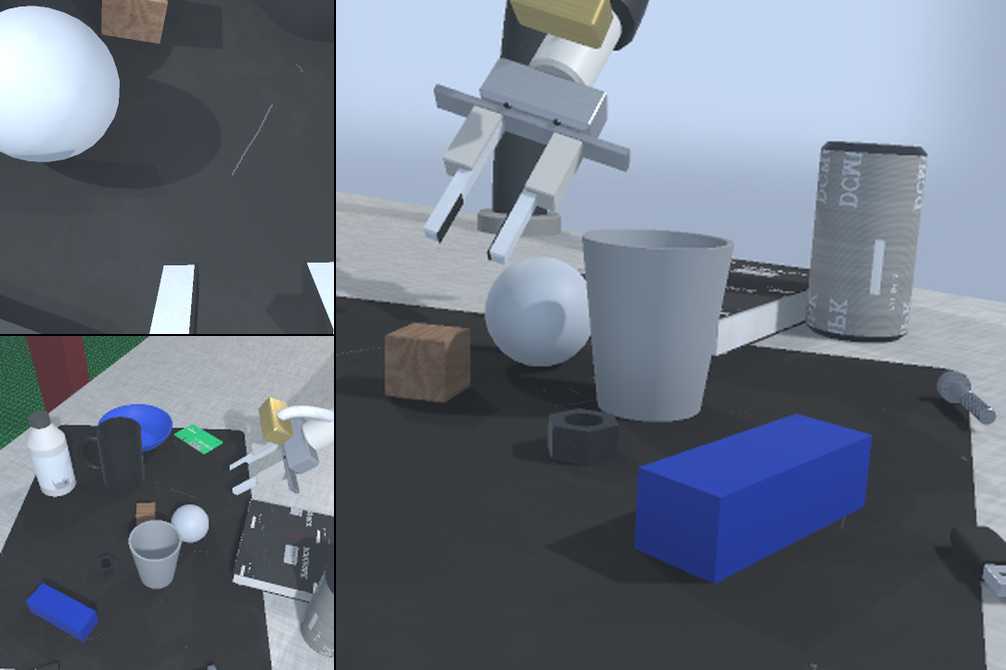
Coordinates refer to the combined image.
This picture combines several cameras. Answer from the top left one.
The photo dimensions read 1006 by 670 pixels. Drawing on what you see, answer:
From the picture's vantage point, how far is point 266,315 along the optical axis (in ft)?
0.57

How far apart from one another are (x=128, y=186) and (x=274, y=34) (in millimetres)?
123

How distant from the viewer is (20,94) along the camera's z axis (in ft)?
0.47

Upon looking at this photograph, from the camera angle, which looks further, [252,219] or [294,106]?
[294,106]

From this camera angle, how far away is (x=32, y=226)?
177mm

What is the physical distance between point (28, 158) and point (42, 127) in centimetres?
1.9

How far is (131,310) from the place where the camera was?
16.9 centimetres

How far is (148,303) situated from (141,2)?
13.0 cm

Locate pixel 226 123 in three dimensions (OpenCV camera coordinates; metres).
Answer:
(0.029, -0.021, 0.210)

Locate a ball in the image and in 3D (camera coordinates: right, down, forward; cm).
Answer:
(36,83), at (-4.1, -2.6, 14.3)

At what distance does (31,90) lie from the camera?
0.471ft

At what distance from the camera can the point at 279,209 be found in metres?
0.20

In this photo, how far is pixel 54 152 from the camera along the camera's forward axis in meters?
0.16

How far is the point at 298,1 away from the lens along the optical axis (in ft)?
0.73

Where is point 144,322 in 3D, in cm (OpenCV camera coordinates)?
(-0.8, 5.9, 16.8)

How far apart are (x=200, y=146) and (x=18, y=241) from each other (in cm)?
8.6
